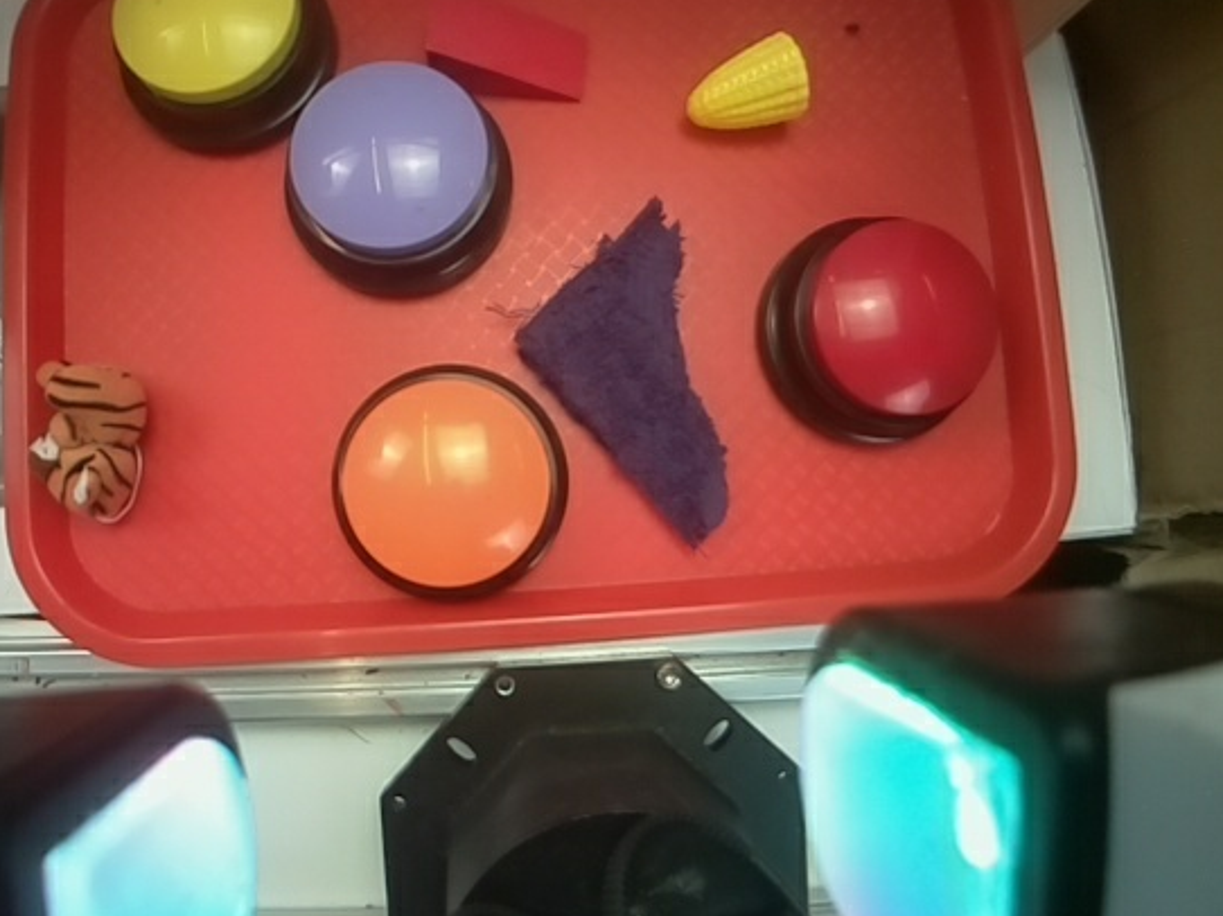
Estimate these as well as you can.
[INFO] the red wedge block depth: 29.3 centimeters.
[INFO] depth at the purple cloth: 28.2 centimeters.
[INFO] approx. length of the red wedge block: 6.4 centimeters.
